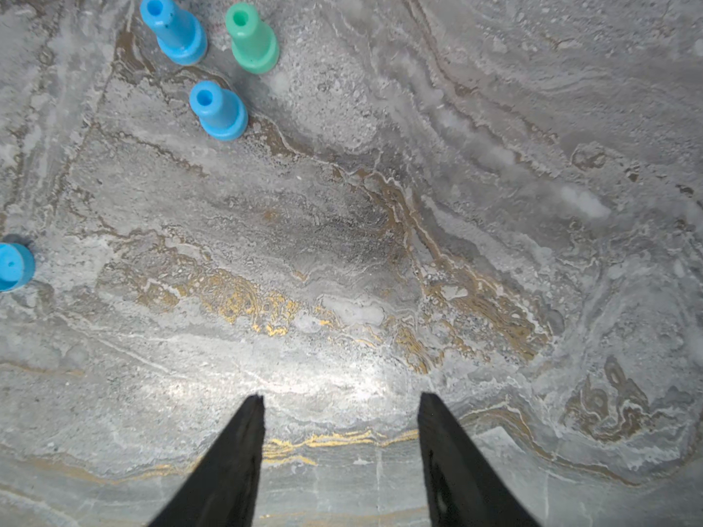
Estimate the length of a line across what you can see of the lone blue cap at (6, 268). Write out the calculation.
True size ≈ 2.7 cm
Endpoints: (6, 243), (6, 291)
Size in the image = 291 − 243 = 48 px
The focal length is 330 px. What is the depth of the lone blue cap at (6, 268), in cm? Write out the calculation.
Distance = focal length × true size / size in the image = 330 × 2.7 / 48 = 18.6 cm
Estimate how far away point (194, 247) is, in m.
0.20
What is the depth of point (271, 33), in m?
0.18
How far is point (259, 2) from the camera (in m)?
0.20
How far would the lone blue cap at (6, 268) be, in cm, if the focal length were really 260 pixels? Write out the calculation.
Distance = focal length × true size / size in the image = 260 × 2.7 / 48 = 14.6 cm
